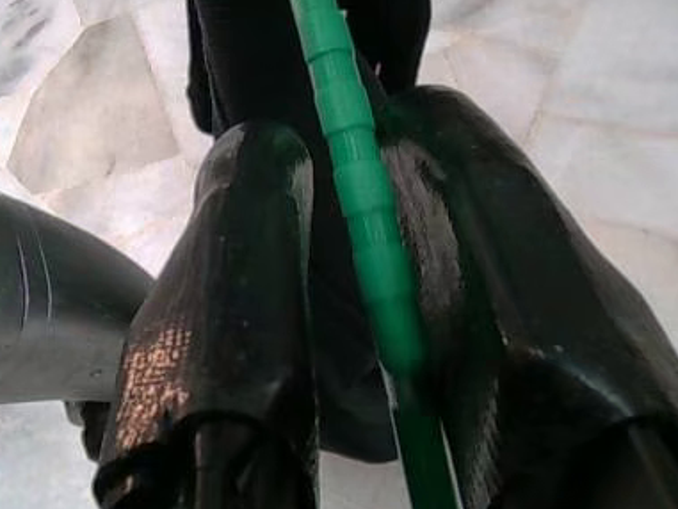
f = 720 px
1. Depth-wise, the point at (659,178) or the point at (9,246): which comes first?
point at (9,246)
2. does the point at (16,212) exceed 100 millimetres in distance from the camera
yep
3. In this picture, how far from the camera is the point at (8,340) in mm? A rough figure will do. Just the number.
285
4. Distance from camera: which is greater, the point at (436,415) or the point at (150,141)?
point at (150,141)
